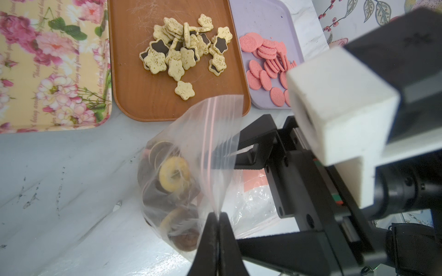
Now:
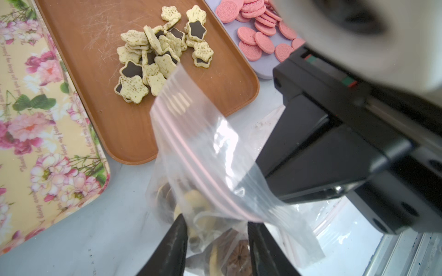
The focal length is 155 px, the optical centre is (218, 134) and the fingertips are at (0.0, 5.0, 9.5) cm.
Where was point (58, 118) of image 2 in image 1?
[83, 51]
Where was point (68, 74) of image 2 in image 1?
[108, 23]
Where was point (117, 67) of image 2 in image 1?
[148, 38]
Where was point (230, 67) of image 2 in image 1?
[234, 84]
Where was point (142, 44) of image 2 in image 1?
[177, 33]
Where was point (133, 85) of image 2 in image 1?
[157, 58]
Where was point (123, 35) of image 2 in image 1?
[166, 19]
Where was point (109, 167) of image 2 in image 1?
[111, 109]
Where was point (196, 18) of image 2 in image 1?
[223, 36]
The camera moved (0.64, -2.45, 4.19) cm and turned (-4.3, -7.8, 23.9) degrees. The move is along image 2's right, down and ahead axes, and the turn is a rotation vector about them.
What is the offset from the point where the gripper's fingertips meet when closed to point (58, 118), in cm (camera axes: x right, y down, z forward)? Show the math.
Same point in image 1: (83, 51)
Lens distortion: small
Corrected for the turn = (83, 51) rotated by (4.3, 7.8, -23.9) degrees = (92, 100)
Shift in x = 92 - 58 = 34 px
Pixels from centre = 92 - 218 = -126 px
Depth = (focal length × move right - pixels from centre × move ahead) / shift = (155 × 0.64 - (-126) × 4.19) / 34 = (99.2 - (-527.94)) / 34 = 627.14 / 34 = 18.4 cm
Right of the camera ≈ -19.1 cm
Down from the camera ≈ -1.7 cm
From the fingertips = (right, down, depth) - fingertips = (-19.1, -1.7, 18.4) - (0.0, 5.0, 9.5) = (-19.1, -6.7, 8.9) cm
Between the fingers? no
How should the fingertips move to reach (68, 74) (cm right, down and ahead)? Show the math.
Same point in image 1: (108, 23)
Lens distortion: small, but non-square pixels can throw off triangulation
Depth by eye ≈ 18.0 cm
Right of the camera ≈ -17.5 cm
Down from the camera ≈ -6.6 cm
From the fingertips = (right, down, depth) - fingertips = (-17.5, -6.6, 18.0) - (0.0, 5.0, 9.5) = (-17.5, -11.6, 8.5) cm
Between the fingers? no
